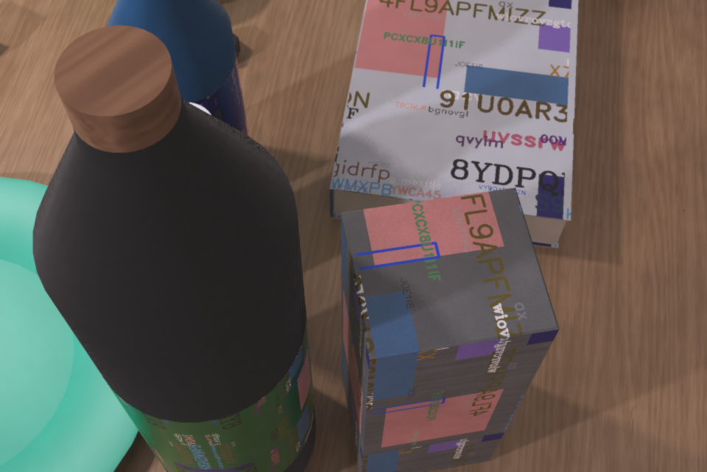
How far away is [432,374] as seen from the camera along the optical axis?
1.153 feet

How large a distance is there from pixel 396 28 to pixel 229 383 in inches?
13.83

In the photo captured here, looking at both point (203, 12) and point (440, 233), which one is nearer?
point (440, 233)

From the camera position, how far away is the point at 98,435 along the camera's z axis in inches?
19.10

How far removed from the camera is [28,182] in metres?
0.56

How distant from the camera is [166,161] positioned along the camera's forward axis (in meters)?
0.24

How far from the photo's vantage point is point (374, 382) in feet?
1.14

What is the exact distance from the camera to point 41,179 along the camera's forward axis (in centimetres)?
58.0

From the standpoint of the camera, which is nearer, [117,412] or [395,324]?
[395,324]

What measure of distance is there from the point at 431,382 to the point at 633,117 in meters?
0.33

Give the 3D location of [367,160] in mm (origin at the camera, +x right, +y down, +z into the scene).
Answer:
(8, -47, 548)

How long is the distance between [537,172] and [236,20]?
0.837ft

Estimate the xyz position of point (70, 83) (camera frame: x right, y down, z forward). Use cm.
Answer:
(-7.2, -3.9, 22.6)

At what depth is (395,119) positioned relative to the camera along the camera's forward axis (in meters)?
0.56

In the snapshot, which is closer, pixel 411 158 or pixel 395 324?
pixel 395 324

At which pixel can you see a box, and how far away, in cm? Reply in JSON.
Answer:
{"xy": [439, 328], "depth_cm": 33.1}

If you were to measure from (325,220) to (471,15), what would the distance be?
0.579 feet

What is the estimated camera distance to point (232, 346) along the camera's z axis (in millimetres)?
293
